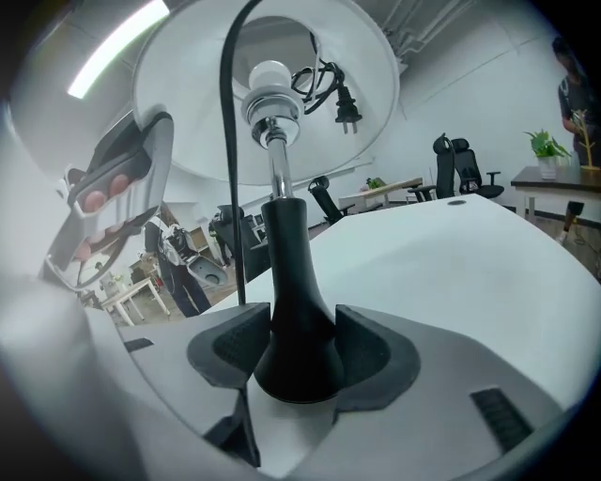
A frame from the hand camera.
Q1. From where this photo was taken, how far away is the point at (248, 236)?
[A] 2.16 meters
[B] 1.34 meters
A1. B

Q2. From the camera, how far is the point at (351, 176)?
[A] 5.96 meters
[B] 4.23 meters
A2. B

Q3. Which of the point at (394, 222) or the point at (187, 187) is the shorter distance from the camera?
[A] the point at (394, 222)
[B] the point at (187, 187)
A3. A

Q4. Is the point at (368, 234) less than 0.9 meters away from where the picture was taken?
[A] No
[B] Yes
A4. B

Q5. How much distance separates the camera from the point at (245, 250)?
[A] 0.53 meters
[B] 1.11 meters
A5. B

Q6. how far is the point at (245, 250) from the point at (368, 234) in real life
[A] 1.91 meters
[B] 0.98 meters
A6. B

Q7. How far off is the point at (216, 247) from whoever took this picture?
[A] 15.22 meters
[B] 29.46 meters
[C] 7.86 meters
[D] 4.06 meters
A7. D

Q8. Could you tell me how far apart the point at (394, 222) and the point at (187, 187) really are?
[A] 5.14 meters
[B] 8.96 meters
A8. A

